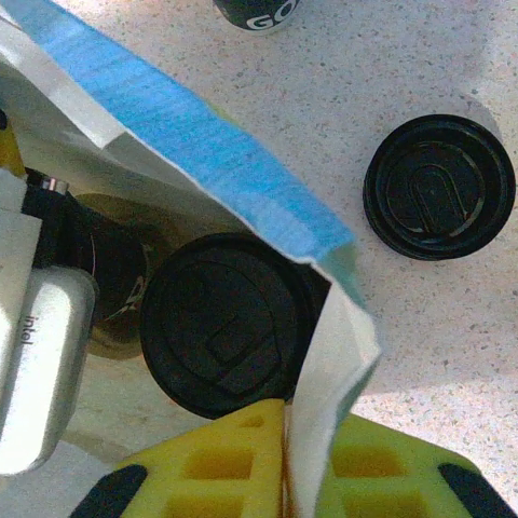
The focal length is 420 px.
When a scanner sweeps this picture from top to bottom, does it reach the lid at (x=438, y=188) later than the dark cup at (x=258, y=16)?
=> yes
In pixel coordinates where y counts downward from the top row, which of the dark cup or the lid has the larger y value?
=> the lid
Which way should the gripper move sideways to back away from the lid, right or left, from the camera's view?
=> left
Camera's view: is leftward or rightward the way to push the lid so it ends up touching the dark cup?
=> leftward
